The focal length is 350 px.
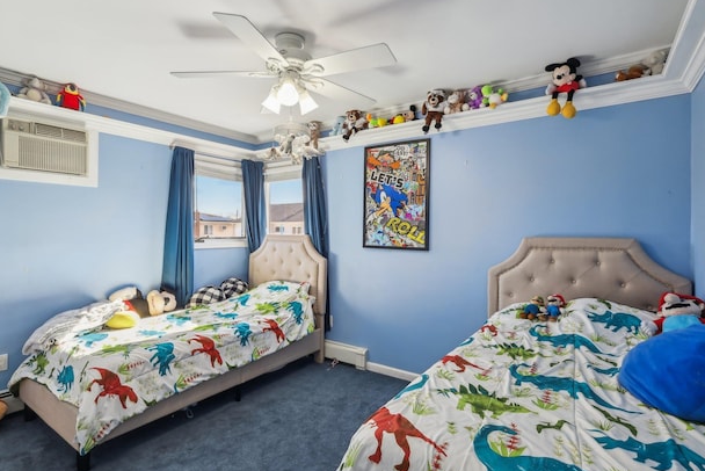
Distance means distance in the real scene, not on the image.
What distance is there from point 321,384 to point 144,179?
2565 millimetres

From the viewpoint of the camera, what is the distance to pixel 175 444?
2251 millimetres

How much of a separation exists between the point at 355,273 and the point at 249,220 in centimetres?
154

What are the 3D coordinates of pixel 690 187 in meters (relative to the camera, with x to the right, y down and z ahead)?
(2.10, -0.30, 2.14)

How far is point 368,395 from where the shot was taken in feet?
9.62

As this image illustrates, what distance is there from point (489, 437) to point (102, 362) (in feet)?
7.01

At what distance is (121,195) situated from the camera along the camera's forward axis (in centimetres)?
316

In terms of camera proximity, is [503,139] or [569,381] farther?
[503,139]

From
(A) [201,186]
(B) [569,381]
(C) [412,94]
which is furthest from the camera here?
(A) [201,186]

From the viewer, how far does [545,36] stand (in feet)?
6.66

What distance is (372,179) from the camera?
11.1 feet

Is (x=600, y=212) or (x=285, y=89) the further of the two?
(x=600, y=212)

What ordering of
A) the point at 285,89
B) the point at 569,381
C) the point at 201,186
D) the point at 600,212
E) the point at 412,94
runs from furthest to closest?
1. the point at 201,186
2. the point at 412,94
3. the point at 600,212
4. the point at 285,89
5. the point at 569,381

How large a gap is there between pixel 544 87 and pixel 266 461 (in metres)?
3.20

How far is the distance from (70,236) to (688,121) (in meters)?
4.54

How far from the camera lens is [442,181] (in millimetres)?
3024

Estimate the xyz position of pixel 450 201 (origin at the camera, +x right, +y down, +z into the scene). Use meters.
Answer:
(0.85, -0.30, 2.98)

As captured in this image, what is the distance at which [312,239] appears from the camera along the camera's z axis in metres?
3.76

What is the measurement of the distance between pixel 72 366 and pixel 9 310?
3.33 ft

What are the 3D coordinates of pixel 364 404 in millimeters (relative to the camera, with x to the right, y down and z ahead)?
(97, 1341, 2769)

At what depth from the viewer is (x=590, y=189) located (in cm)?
242

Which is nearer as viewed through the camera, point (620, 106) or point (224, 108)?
point (620, 106)

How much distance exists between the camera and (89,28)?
77.2 inches
